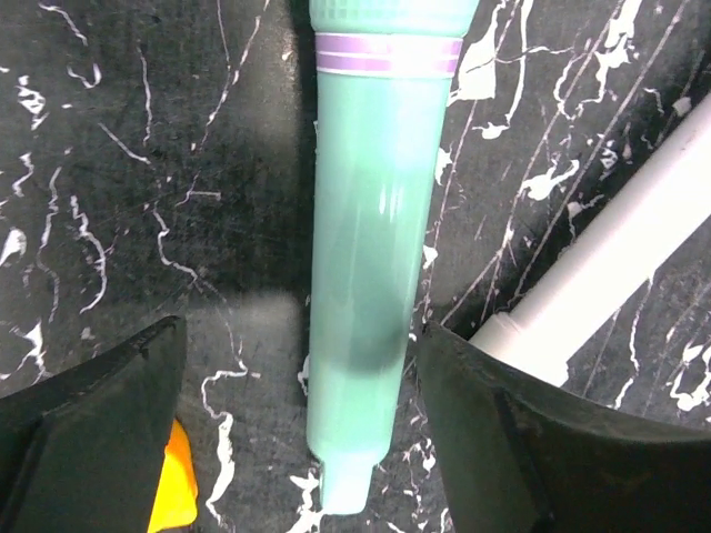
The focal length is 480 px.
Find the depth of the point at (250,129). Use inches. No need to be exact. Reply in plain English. From the lens, the point at (250,129) is about 6 in away.
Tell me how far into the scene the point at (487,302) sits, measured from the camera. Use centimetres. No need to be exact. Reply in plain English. The range from the camera to the point at (487,302) is 19 cm.
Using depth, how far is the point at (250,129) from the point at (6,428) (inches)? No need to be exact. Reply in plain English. The real-world distance between the point at (250,129) and the point at (6,428) is approximately 4 in.
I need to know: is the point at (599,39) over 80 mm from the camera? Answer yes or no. Yes.
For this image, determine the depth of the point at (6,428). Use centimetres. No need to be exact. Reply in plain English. The point at (6,428) sits 6 cm from the camera.
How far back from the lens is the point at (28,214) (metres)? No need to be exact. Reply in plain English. In camera coordinates, the point at (28,214) has a depth of 0.14 m.
